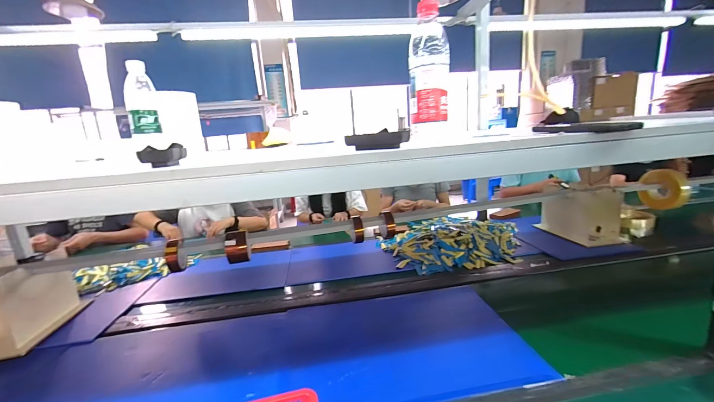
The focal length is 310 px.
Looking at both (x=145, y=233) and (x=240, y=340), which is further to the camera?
(x=145, y=233)

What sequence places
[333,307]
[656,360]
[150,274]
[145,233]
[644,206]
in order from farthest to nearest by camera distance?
[145,233], [644,206], [150,274], [333,307], [656,360]

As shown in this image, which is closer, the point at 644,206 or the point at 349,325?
the point at 349,325

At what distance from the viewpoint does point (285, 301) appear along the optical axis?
0.974 m

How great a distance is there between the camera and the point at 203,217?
1.748 meters

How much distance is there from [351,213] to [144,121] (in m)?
1.399

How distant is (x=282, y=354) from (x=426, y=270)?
1.850ft

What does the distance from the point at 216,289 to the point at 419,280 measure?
0.740 m

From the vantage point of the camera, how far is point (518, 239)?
4.447 feet

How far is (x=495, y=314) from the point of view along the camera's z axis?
2.628 feet

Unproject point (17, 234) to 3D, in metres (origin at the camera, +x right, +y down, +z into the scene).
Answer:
(-1.309, 0.129, 1.178)

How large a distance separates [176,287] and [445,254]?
1.018 m

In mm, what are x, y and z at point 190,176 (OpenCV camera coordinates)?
(-246, -36, 450)

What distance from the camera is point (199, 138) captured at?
110.8 centimetres

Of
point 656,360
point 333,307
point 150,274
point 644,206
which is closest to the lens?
point 656,360

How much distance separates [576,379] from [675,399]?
0.150m

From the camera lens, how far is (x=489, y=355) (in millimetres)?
674

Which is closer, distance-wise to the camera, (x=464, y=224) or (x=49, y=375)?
(x=49, y=375)

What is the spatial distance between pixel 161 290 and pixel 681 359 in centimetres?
145.4

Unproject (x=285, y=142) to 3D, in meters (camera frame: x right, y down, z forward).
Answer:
(-0.292, -0.239, 1.237)

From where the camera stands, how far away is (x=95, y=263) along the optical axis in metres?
1.429

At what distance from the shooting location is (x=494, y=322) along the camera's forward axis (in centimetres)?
77.0

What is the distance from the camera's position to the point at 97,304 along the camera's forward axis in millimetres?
1001
